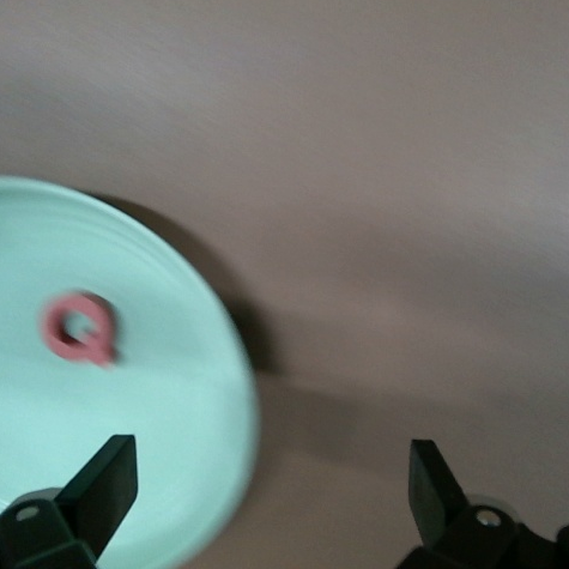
Does the pink Q-shaped letter measure less than 5 centimeters from side to side? (Y/N)
Answer:
Y
Please tell me the depth of the pink Q-shaped letter as seen from the camera.
Answer:
approximately 21.4 centimeters
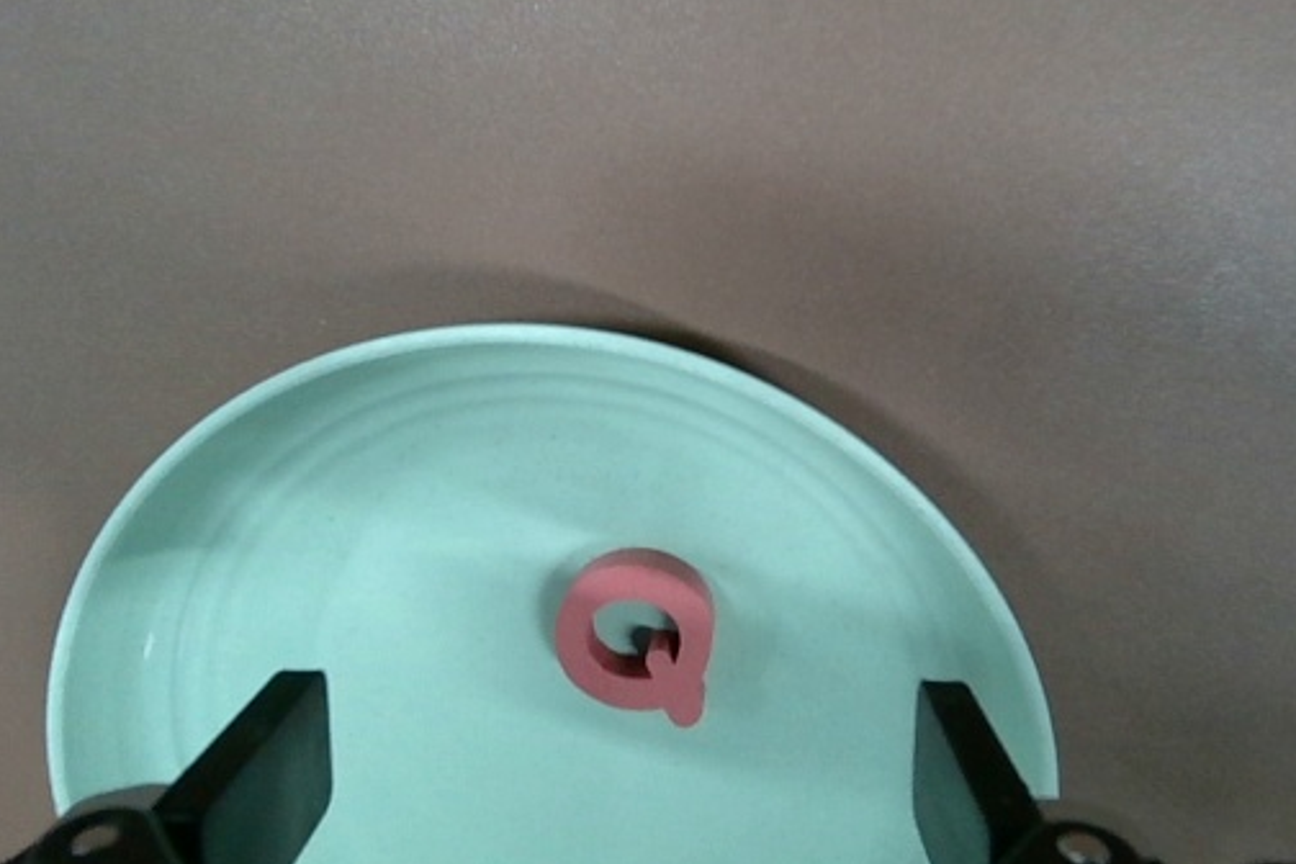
Please tell me the depth of the pale green plate as seen from the camera.
Answer:
approximately 20.5 centimeters
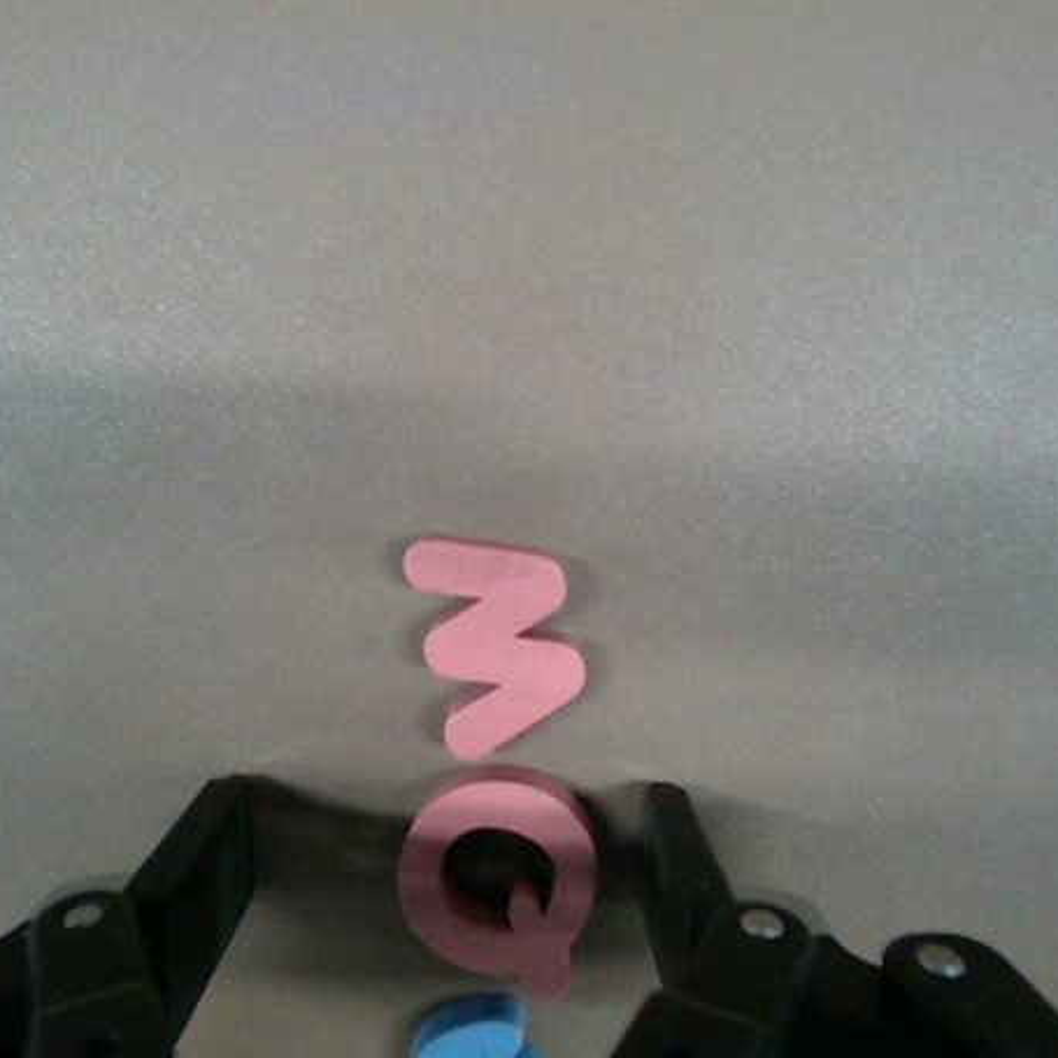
Please tell me the depth of the pink Q-shaped letter near (512, 801) as seen from the camera.
Answer:
approximately 14.2 centimeters
